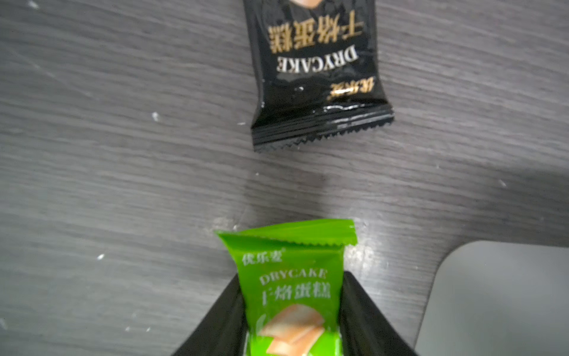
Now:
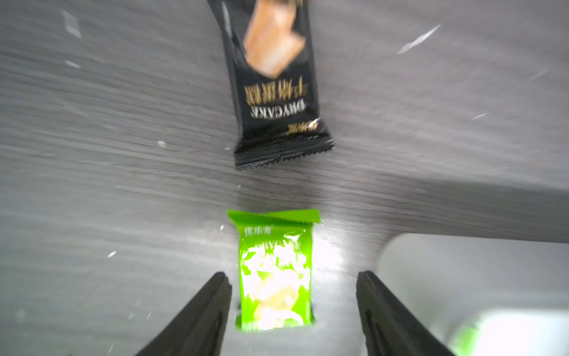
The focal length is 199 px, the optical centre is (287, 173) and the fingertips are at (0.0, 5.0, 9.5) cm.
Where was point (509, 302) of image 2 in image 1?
out of view
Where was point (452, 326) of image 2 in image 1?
out of view
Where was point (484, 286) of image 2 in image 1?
out of view
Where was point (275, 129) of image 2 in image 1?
[311, 92]
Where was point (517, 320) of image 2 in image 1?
out of view
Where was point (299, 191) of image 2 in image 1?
[336, 182]
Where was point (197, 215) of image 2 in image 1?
[203, 211]
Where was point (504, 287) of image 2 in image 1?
out of view
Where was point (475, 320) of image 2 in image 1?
out of view
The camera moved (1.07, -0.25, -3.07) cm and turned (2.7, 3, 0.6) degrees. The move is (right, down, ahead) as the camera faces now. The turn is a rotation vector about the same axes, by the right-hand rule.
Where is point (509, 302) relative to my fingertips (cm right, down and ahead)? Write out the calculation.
Same point in image 1: out of view, so can't triangulate
Depth by eye ~ 8.7 cm
Right of the camera ~ 9.8 cm
Down from the camera ~ 5.3 cm
From the fingertips = (right, down, depth) - fingertips = (9.8, 5.3, 8.7) - (0.0, 5.0, 9.5) = (9.8, 0.3, -0.8) cm
Would the fingertips close on that exact spot? no
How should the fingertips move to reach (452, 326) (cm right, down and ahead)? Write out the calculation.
Same point in image 1: out of view, so can't triangulate
Depth by eye ~ 8.7 cm
Right of the camera ~ 7.2 cm
Down from the camera ~ 6.3 cm
From the fingertips = (right, down, depth) - fingertips = (7.2, 6.3, 8.7) - (0.0, 5.0, 9.5) = (7.2, 1.3, -0.8) cm
Would the fingertips close on that exact spot? no
